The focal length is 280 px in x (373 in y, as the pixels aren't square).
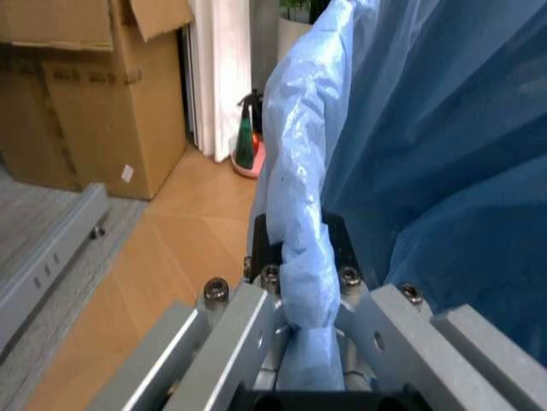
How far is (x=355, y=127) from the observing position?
178 mm

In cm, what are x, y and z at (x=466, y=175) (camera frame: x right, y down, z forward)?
(13.5, -1.6, 18.9)

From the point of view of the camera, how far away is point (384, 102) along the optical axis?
0.17 meters

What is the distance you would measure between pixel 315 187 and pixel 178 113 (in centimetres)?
110.2

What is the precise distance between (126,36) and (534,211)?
0.89 meters

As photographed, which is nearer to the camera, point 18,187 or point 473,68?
point 473,68

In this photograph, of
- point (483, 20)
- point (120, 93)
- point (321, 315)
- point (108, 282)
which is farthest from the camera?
point (120, 93)

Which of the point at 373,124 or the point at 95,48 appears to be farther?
the point at 95,48

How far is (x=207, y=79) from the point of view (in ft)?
3.45

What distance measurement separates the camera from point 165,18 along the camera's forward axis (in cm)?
83.8

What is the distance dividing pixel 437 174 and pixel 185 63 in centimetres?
107.8

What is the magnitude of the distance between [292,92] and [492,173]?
0.16m

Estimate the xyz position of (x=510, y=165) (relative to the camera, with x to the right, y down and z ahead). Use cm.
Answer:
(15.3, -2.0, 17.4)

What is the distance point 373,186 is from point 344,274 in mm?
122

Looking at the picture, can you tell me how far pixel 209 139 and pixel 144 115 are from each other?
316 mm

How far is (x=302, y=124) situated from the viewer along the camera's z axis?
0.323ft

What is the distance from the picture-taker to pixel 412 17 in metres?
0.14

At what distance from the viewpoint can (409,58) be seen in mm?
160

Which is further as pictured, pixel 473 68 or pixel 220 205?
pixel 220 205

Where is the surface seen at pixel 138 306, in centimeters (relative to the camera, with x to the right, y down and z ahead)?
(-32.0, 18.1, 66.4)

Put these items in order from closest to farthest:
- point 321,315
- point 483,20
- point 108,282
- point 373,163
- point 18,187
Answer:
point 321,315 → point 483,20 → point 373,163 → point 108,282 → point 18,187

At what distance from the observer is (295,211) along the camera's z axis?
9.5 centimetres

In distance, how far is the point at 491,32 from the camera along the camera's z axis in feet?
0.47
